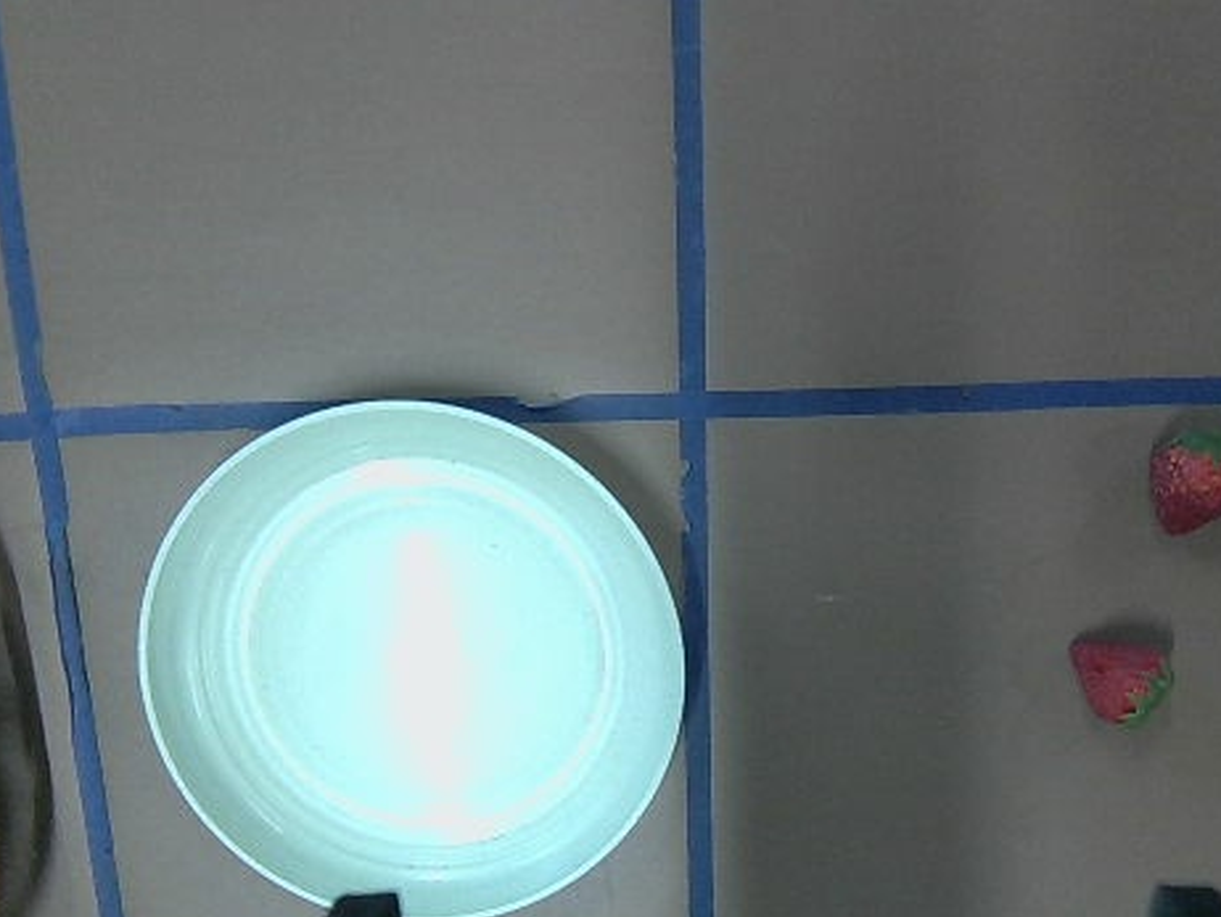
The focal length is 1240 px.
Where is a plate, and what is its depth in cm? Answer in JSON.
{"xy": [413, 630], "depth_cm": 46.1}
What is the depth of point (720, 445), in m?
0.45
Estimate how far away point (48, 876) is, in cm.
49.3
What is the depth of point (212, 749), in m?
0.46
